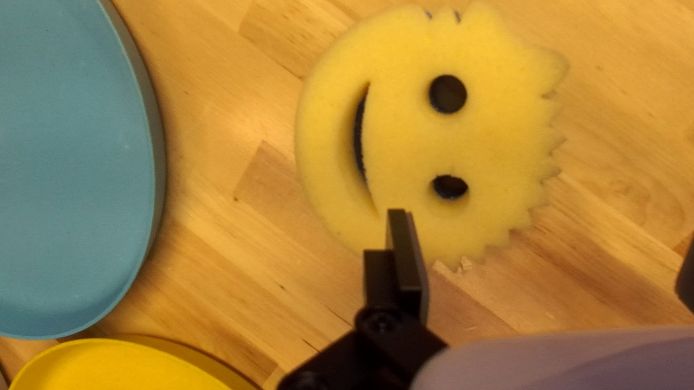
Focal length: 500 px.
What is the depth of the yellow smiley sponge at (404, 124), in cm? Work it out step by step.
Real size ≈ 9.5 cm
Edge pixels: (298, 110), (557, 146)
Size in pixels = sqrt((557 - 298)^2 + (146 - 110)^2) = 261 px
Depth = focal length * real size / size in pixels = 500 * 9.5 / 261 = 18.2 cm
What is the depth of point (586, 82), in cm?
19.5
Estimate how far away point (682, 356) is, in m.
0.074
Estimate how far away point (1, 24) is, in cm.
26.8
